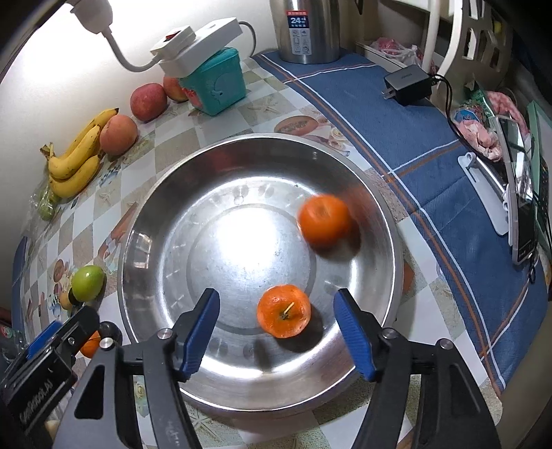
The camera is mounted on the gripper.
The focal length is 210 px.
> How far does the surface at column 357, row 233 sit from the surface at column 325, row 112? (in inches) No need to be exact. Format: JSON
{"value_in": 7}
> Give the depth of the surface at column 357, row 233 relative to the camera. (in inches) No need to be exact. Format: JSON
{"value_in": 6}
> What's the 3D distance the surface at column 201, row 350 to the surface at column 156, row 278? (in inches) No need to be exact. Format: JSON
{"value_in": 5}
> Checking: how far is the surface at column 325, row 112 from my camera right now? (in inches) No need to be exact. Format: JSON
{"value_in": 9}
